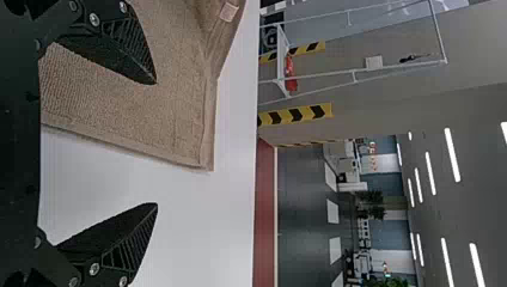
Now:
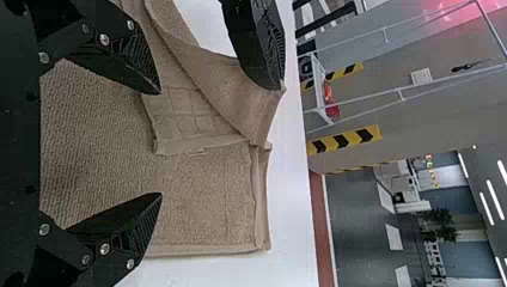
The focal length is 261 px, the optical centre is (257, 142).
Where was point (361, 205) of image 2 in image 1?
[308, 180]
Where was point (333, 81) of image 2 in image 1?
[295, 56]
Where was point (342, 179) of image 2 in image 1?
[294, 155]
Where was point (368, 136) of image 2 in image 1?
[321, 113]
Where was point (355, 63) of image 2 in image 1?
[318, 42]
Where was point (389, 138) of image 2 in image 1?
[339, 116]
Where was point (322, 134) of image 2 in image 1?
[279, 106]
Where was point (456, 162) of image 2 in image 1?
[394, 151]
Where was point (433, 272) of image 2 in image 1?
[361, 244]
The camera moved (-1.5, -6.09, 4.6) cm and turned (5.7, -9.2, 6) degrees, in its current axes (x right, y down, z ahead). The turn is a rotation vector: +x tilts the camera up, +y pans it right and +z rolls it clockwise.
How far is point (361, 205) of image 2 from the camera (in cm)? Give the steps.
Same point in image 1: (308, 180)
Lens distortion: small
Corrected for the turn = (308, 180) rotated by (-5.7, 9.2, -6) degrees = (360, 201)
Parallax in y = 201 − 205 = -4 px, too small to triangulate
Depth ≈ 440.1 cm
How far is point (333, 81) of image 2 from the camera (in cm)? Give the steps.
Same point in image 1: (295, 56)
Lens distortion: small
Corrected for the turn = (295, 56) rotated by (-5.7, 9.2, -6) degrees = (329, 76)
Parallax in y = 76 − 81 = -5 px, too small to triangulate
Depth ≈ 234.2 cm
